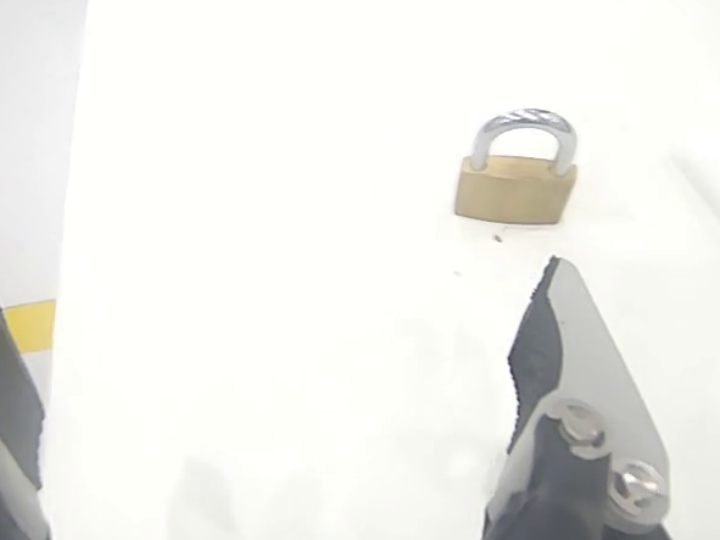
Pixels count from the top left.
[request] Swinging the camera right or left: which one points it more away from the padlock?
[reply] Left
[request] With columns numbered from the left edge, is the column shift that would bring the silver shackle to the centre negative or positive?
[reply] Negative
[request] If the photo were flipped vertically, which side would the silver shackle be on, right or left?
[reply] Right
